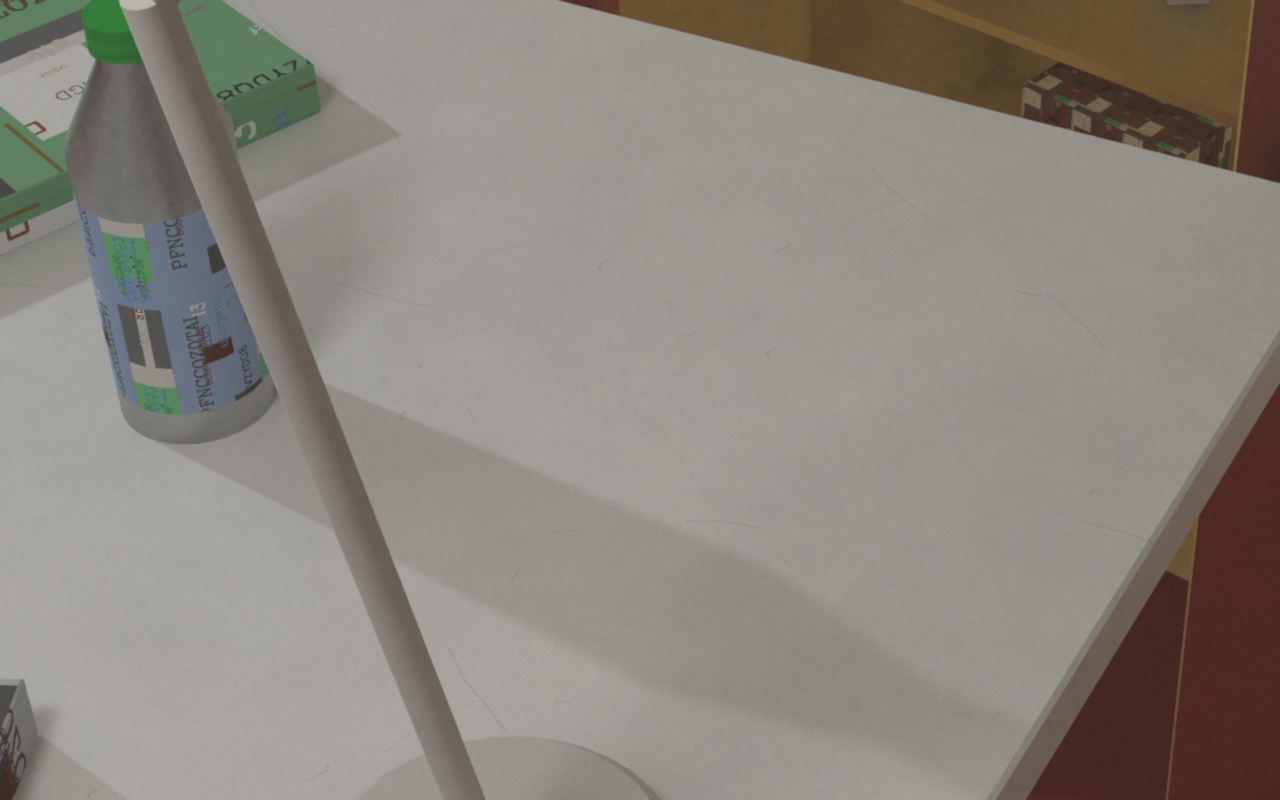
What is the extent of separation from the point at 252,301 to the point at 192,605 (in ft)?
1.056

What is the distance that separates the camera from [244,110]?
1.174m

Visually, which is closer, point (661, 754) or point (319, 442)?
point (319, 442)

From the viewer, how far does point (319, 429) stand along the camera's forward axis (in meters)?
0.682

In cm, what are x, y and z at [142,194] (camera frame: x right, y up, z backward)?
(-17.8, 7.4, -94.9)

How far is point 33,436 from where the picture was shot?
3.381 feet

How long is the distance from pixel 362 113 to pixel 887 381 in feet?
1.002

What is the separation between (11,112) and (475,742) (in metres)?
0.444

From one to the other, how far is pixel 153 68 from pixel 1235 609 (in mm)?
1277

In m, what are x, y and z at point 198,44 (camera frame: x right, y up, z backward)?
(-0.201, 0.161, -1.204)

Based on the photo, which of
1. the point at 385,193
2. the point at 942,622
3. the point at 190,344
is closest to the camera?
the point at 942,622

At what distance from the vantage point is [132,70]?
93.7 cm

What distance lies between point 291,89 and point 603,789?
1.485 ft

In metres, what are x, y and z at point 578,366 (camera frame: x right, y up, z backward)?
(-0.024, 0.013, -1.047)

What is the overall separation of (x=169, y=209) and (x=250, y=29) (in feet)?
0.907

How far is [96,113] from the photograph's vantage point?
0.945m

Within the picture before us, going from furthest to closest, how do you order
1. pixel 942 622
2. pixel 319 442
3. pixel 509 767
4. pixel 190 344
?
pixel 190 344, pixel 942 622, pixel 509 767, pixel 319 442

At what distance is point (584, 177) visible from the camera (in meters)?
1.151

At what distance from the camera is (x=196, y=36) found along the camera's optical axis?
3.968 feet

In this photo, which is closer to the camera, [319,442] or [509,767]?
[319,442]

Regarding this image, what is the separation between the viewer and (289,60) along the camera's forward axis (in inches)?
46.81

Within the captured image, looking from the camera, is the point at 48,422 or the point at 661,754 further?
the point at 48,422

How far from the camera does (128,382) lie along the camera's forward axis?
1.012 metres
